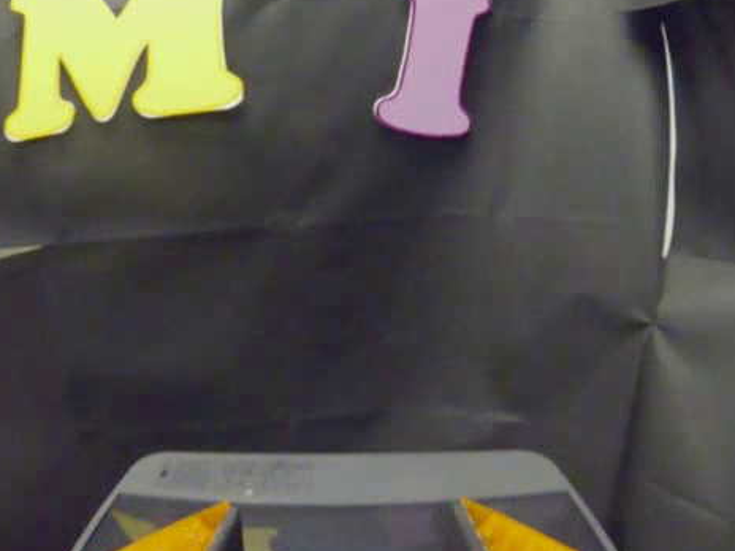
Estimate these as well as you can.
Length of the straight line joining pixel (355, 106) and the washing machine near (341, 477)? Use a full sentence.
Going straight from pixel (355, 106) to the washing machine near (341, 477) covers 562 millimetres.
Between pixel (349, 26) and the washing machine near (341, 477), which is nearer the lens? Use a full sentence.
Between the washing machine near (341, 477) and pixel (349, 26), the one more in the foreground is the washing machine near (341, 477).
Is the gap between the camera and pixel (469, 488) smaller than 200 millimetres? Reply YES or NO.
NO.
